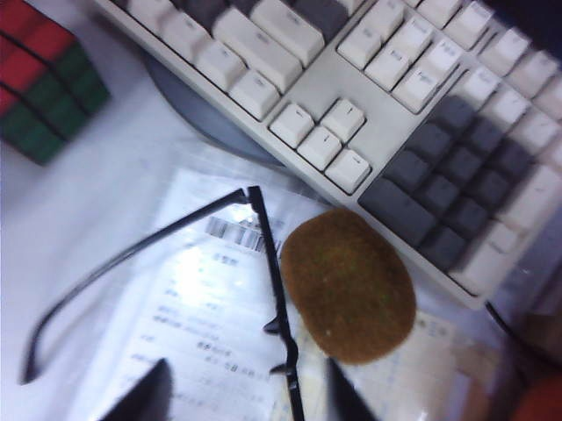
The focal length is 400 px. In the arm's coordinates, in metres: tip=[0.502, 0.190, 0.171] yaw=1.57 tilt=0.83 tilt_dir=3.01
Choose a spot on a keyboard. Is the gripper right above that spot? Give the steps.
Keyboard: pixel (396, 105)
Going straight down, the gripper lands at: (239, 338)
Gap right in the picture ~ 0.076 m
Gap up in the picture ~ 0.122 m
Picture right, in the arm's axes = (cos(yaw), sin(yaw)) = (cos(1.57), sin(1.57)) = (0.001, 1.000)
Picture up, in the arm's axes = (-sin(yaw), cos(yaw)) = (-1.000, 0.001)
Move = gap right * picture right + gap up * picture up = 0.076 * (0.001, 1.000) + 0.122 * (-1.000, 0.001) = (-0.122, 0.076) m
Goal = tip + move = (0.502, 0.190) + (-0.122, 0.076) = (0.380, 0.266) m
Distance to move = sqrt((-0.122)**2 + 0.076**2) = 0.144 m
Lined up (within 0.02 m)? 0.144 >= 0.02, so no
